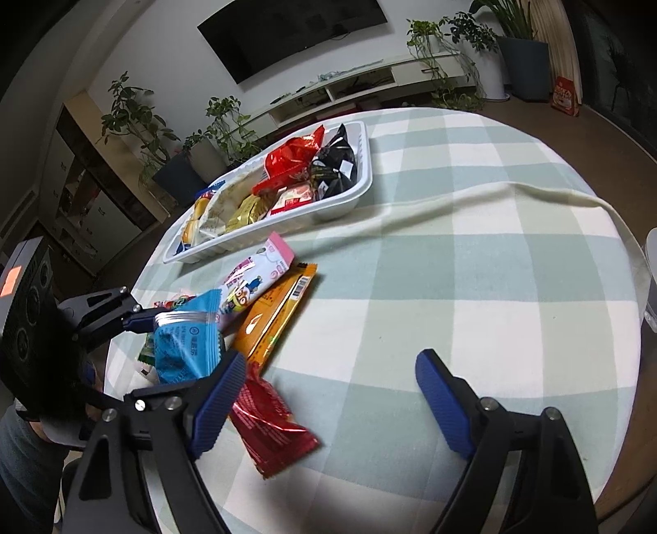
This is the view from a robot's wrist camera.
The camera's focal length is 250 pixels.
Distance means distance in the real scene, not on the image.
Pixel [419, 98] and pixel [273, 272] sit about 2052 mm from each other.
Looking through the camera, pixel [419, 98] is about 1459 mm away.
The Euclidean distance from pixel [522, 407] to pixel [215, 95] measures 2565 mm.
